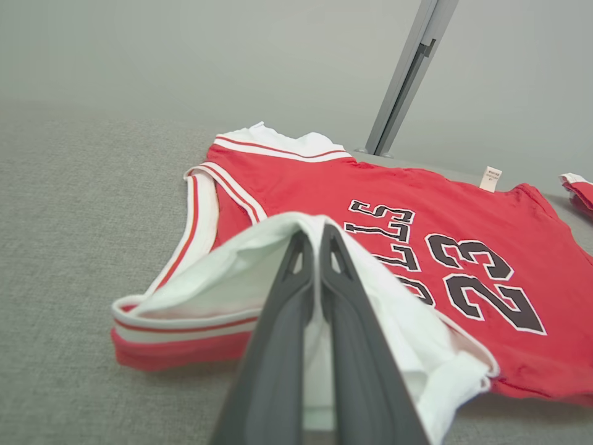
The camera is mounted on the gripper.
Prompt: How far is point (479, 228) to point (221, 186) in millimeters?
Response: Best guess: 272 millimetres.

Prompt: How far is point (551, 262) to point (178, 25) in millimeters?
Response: Best guess: 697 millimetres.

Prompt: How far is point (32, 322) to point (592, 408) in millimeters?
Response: Best guess: 363 millimetres.

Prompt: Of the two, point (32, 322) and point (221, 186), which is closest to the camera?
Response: The closer one is point (32, 322).

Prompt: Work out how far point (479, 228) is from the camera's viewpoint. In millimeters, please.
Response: About 313 millimetres.

